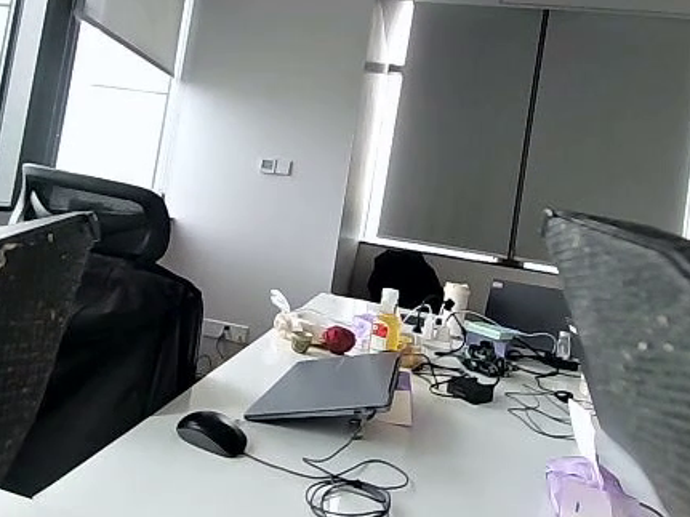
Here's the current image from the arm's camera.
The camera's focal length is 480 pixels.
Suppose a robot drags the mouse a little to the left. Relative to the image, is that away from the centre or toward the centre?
Away from the centre.

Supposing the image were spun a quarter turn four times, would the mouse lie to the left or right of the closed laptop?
Left.

